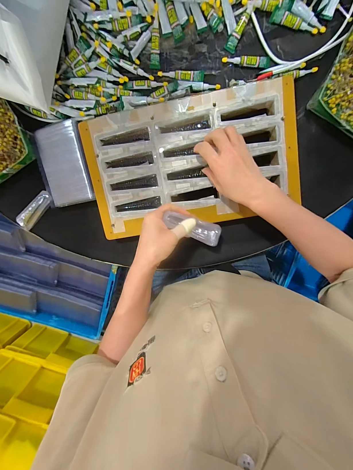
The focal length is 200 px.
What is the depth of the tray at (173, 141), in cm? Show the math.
Endpoints: (91, 182), (297, 138)
Actual size ~ 40.4 cm
Size in pixels = sqrt((297 - 91)**2 + (182 - 138)**2) = 211 px
Depth = focal length * actual size / size in pixels = 200 * 40.4 / 211 = 38.3 cm
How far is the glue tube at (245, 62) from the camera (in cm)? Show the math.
Endpoints: (221, 60), (269, 63)
Actual size ~ 8.8 cm
Size in pixels = sqrt((269 - 221)**2 + (63 - 60)**2) = 48 px
Depth = focal length * actual size / size in pixels = 200 * 8.8 / 48 = 36.7 cm
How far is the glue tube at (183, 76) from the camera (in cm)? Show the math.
Endpoints: (157, 75), (204, 76)
Actual size ~ 8.7 cm
Size in pixels = sqrt((204 - 157)**2 + (76 - 75)**2) = 47 px
Depth = focal length * actual size / size in pixels = 200 * 8.7 / 47 = 37.0 cm
